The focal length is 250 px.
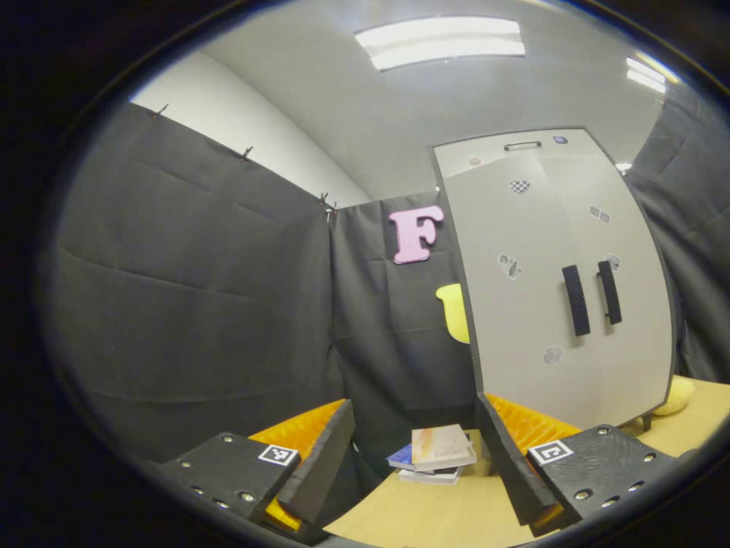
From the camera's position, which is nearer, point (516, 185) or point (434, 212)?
point (516, 185)

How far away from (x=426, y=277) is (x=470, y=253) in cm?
41.9

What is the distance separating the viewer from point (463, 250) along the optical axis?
2.257ft

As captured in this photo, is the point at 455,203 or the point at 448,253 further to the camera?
the point at 448,253

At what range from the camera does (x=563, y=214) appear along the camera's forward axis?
52.7cm

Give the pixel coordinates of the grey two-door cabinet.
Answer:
(560, 304)

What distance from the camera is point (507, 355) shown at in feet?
1.799

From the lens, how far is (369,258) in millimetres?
1220

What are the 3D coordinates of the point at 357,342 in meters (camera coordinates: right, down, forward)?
(-0.044, 0.353, 1.080)

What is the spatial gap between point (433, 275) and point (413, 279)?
9.3cm

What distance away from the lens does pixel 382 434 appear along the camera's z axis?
898mm

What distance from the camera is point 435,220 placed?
1.182 metres

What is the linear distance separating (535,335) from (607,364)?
0.257 m

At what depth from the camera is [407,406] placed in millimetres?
917

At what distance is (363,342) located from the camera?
1.066 metres

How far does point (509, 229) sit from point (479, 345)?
1.317 feet

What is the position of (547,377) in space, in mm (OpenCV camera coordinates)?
(478, 327, 466)

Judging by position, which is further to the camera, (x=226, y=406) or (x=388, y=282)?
(x=388, y=282)
